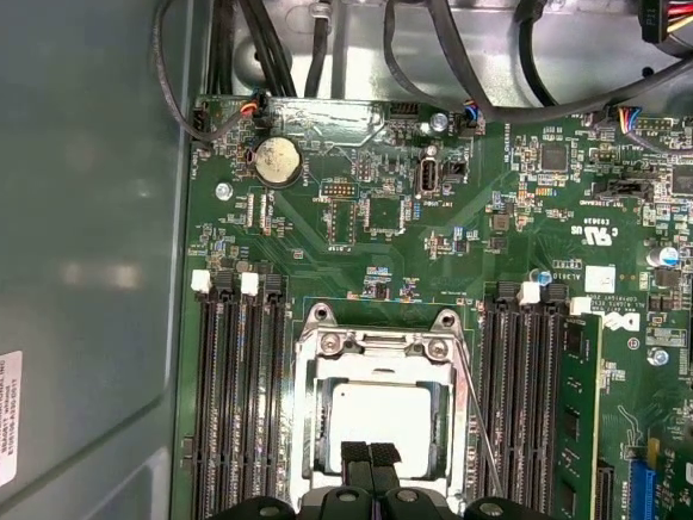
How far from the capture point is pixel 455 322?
8.20 inches

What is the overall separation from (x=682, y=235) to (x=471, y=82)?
122 millimetres

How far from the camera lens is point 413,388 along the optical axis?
0.660 ft

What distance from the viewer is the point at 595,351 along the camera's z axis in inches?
6.97

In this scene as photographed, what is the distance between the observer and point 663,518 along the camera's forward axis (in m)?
0.191

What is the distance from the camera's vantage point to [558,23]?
0.746ft

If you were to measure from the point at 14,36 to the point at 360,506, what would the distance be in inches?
5.07

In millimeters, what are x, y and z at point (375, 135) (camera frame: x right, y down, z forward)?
(13, -56, 212)

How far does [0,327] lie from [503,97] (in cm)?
21.6

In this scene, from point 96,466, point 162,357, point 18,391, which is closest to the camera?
point 18,391

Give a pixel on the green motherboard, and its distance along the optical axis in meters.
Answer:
(346, 226), 0.211 meters

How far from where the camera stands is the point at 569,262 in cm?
21.1

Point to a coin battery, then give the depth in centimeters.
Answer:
(276, 161), 20.6 centimeters

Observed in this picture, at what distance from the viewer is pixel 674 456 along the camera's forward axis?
187 millimetres

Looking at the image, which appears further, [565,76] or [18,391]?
[565,76]

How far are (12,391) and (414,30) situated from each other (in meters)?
0.216

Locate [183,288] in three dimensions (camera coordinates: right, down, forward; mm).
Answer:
(-73, 13, 210)

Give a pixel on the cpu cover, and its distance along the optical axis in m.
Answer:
(379, 348), 0.203 m

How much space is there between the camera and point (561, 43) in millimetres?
227

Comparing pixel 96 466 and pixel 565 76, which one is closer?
pixel 96 466
